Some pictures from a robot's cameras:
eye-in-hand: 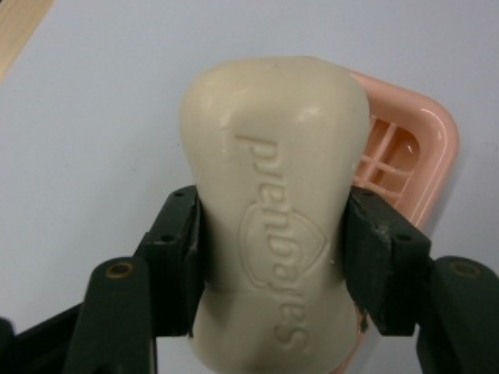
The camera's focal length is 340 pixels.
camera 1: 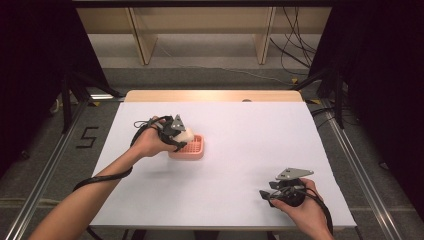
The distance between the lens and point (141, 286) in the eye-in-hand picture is 6 centimeters.
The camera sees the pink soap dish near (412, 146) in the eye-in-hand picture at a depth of 14 centimeters.
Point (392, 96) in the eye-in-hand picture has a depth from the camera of 14 centimeters.
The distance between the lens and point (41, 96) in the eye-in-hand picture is 23 centimeters.
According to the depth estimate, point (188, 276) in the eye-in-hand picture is 7 centimeters from the camera.
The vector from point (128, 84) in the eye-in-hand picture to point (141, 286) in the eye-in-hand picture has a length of 18 centimeters.
